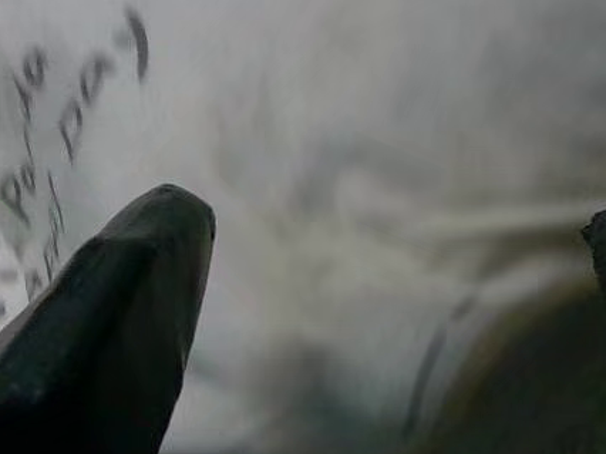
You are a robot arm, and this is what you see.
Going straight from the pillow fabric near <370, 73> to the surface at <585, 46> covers 6.2 centimetres.
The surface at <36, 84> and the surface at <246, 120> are 11.5 centimetres apart.
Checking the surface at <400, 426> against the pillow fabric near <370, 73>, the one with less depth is the surface at <400, 426>.
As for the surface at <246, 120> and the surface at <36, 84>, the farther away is the surface at <36, 84>.
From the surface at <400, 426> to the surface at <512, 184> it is 6.4 centimetres.
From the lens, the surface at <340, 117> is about 15.5 centimetres away.
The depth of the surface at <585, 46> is 15.5 centimetres.
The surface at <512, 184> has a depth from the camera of 14.2 centimetres.
